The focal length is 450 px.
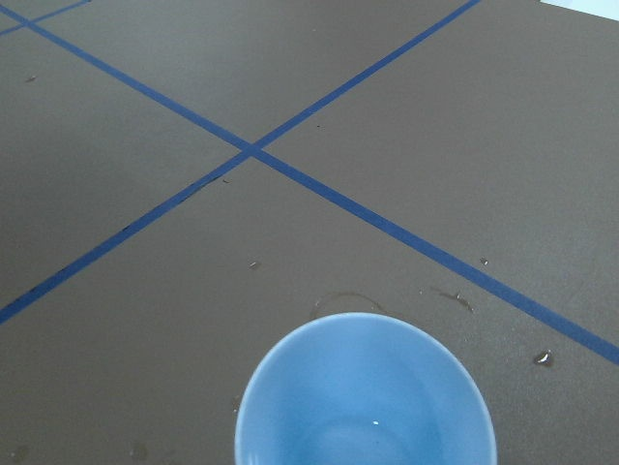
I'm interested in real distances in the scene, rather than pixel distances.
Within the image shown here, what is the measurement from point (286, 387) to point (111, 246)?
182 mm

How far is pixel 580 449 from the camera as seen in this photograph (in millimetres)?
199

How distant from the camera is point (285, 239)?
28.9 cm

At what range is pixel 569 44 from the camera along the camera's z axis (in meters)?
0.443

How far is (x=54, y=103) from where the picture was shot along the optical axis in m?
0.413

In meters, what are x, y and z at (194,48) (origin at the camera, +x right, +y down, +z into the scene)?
(-0.121, -0.192, 0.472)

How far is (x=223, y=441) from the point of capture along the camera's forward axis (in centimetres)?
20.8

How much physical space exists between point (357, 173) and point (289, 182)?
50mm

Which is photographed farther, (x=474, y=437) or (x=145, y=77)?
(x=145, y=77)

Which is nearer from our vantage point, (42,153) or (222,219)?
(222,219)

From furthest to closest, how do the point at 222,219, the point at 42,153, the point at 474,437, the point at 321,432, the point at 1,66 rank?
the point at 1,66 > the point at 42,153 > the point at 222,219 > the point at 321,432 > the point at 474,437

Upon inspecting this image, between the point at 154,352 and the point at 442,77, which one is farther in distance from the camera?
the point at 442,77

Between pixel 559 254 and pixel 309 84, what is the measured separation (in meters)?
0.256

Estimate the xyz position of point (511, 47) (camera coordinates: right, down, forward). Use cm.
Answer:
(20.0, -18.2, 44.2)

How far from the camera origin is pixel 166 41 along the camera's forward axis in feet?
1.596

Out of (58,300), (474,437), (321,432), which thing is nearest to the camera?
(474,437)

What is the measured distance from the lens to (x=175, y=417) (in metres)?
0.216

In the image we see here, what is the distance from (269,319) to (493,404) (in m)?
0.122

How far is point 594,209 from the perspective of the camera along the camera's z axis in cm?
29.5

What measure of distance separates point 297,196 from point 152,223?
0.101m

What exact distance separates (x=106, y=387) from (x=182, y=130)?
8.68 inches

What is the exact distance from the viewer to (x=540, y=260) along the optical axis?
269 millimetres

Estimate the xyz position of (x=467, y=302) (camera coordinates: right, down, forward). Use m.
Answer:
(0.089, 0.041, 0.252)
